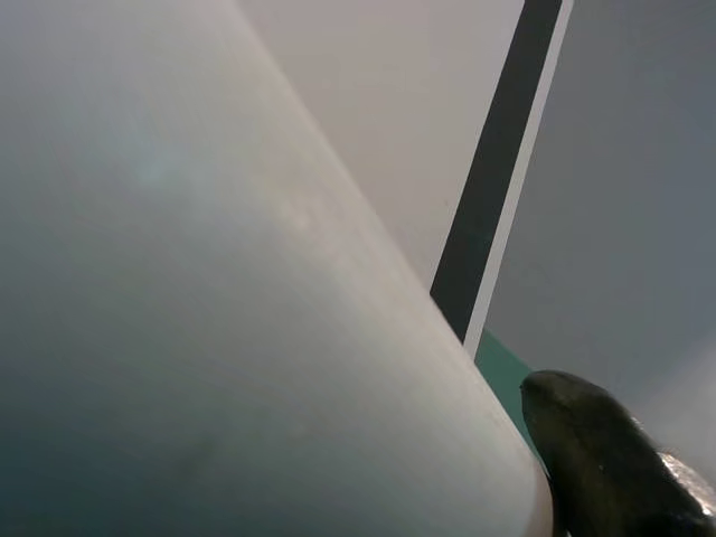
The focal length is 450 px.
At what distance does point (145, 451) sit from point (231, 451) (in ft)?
0.041

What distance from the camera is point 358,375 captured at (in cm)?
6.7

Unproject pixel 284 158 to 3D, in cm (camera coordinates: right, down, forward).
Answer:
(-1.0, -1.4, 6.0)

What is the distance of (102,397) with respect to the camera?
0.065 metres

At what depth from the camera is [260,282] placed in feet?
0.231

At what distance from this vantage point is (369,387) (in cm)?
6.8

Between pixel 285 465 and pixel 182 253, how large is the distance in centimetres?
3.8

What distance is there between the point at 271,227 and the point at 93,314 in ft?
0.092

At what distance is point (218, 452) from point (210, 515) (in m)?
0.011

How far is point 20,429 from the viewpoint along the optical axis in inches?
2.50

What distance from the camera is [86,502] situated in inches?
2.68

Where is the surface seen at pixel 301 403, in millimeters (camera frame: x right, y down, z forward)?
(-9, 22, 73)

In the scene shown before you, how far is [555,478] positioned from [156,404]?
0.213ft

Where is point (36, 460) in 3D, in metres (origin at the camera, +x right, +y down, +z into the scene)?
(-0.046, 0.028, 0.065)

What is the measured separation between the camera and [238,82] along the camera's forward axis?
56 mm

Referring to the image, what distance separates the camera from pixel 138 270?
0.066m

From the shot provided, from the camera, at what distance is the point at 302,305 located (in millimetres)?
71
